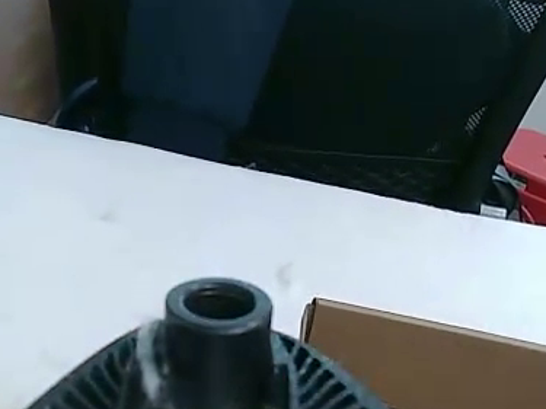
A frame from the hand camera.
Is the upright sleeve seen at (217, 387) in excess of 0.063 meters from the lens? Return JSON.
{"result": true}
What is the distance between the camera and the spot at pixel (22, 354) in m? Return JSON.
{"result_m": 0.285}
Which is farther away in this picture, the spot at pixel (51, 12) or the spot at pixel (457, 16)? Return JSON.
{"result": "spot at pixel (51, 12)"}
the spot at pixel (513, 258) or the spot at pixel (157, 380) nearer to camera
Return JSON.
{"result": "spot at pixel (157, 380)"}
Estimate the true distance between the upright sleeve seen at (217, 387) and the spot at pixel (457, 16). [m] Return JSON.
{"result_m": 0.567}
the depth at the spot at pixel (357, 109) in m? Return JSON.
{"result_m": 0.691}
